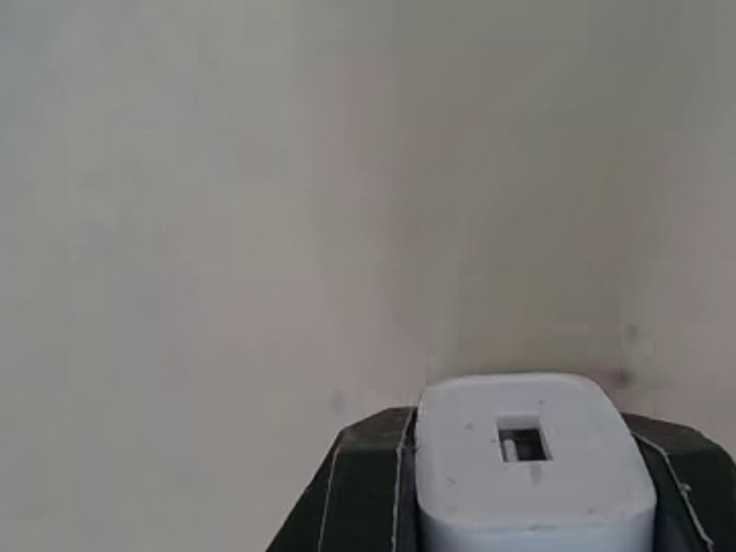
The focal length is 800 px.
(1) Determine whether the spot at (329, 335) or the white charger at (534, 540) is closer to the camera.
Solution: the white charger at (534, 540)
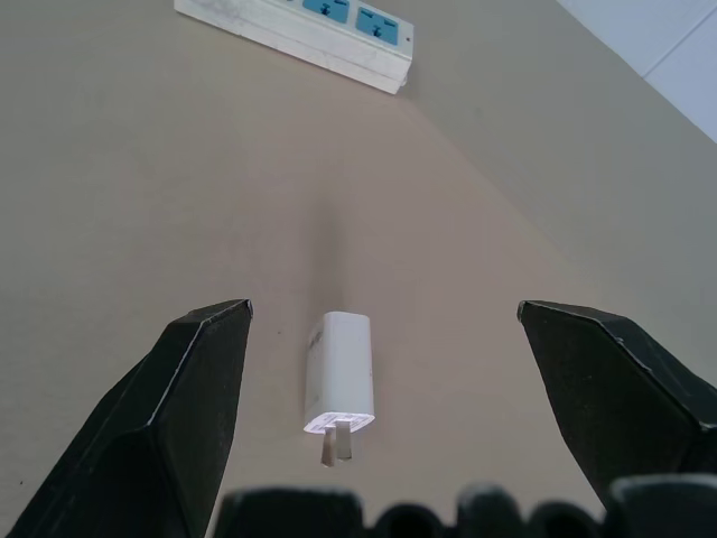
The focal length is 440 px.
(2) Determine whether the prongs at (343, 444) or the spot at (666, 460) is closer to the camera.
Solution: the spot at (666, 460)
